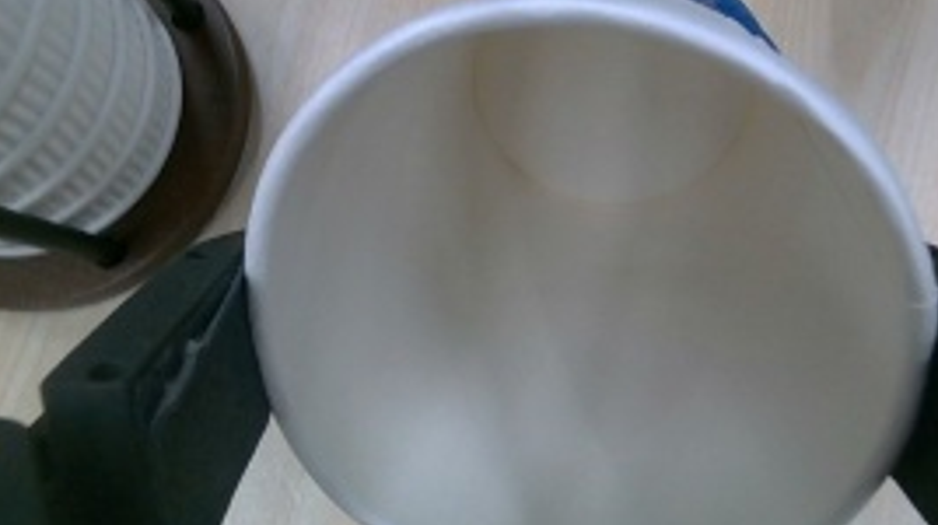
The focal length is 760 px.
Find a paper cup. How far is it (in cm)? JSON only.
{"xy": [589, 274], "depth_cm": 13.0}
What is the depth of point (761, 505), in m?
0.088
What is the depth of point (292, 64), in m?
0.210
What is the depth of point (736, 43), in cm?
6.3
